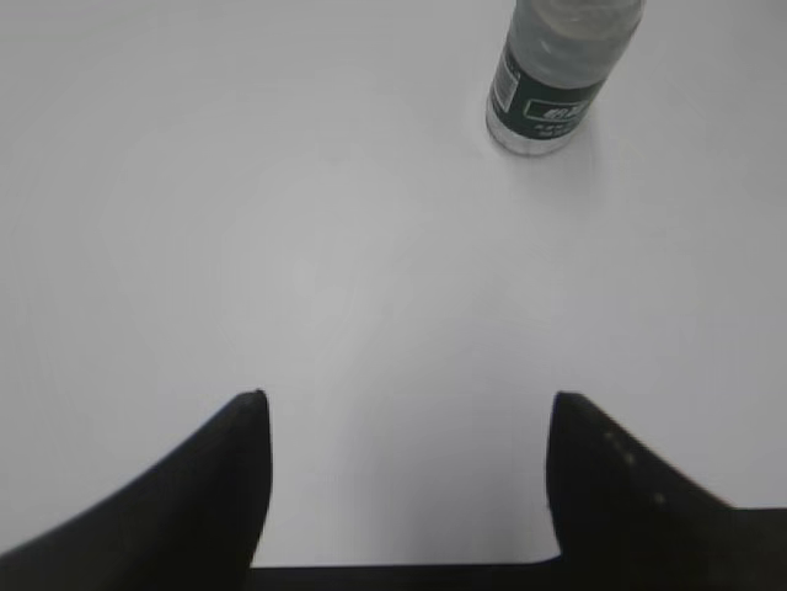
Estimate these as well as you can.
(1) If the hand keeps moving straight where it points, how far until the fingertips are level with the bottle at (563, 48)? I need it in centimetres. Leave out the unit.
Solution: 20.3
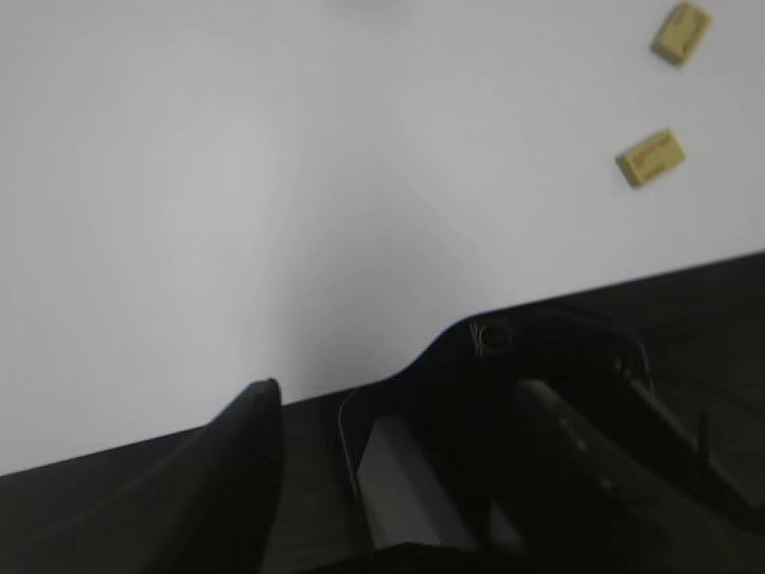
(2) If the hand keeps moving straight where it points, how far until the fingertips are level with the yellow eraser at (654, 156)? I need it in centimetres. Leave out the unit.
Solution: 23.2
